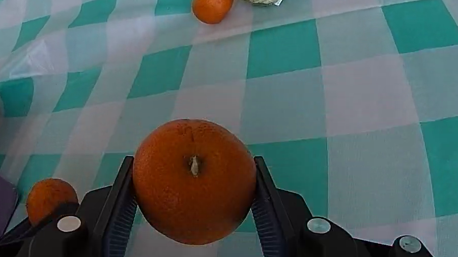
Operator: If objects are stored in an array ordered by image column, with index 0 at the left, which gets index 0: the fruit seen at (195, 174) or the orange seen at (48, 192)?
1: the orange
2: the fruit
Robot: 1
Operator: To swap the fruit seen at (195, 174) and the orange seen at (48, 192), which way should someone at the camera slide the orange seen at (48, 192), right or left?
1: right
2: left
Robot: 1
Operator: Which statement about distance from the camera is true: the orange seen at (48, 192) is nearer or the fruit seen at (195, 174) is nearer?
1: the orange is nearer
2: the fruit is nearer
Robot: 2
